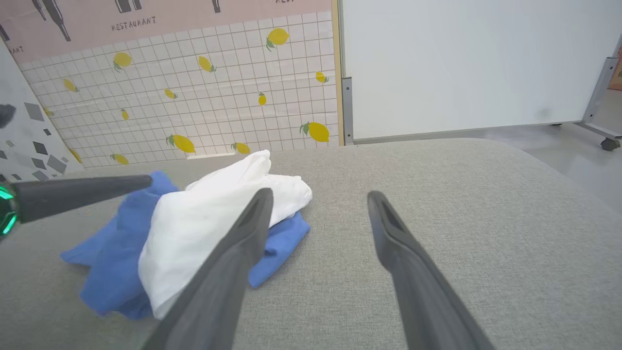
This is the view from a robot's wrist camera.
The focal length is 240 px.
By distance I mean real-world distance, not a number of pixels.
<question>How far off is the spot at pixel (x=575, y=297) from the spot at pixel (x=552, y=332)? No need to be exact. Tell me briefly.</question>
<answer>Roughly 5 centimeters.</answer>
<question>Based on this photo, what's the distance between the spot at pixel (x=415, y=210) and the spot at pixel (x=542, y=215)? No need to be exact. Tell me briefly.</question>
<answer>approx 14 centimeters</answer>
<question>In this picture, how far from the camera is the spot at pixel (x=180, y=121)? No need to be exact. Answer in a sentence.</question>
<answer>Its depth is about 99 centimeters.</answer>
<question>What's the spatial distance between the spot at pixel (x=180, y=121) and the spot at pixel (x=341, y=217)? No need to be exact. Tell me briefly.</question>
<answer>94 centimeters or so.</answer>
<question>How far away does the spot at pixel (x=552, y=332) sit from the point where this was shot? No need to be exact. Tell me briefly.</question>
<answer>Around 18 centimeters.</answer>
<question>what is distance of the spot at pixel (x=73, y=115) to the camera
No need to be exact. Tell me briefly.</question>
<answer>Around 99 centimeters.</answer>
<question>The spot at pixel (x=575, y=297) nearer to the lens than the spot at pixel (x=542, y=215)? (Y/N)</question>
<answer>Y</answer>
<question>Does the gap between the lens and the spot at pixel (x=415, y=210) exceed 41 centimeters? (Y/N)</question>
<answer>N</answer>
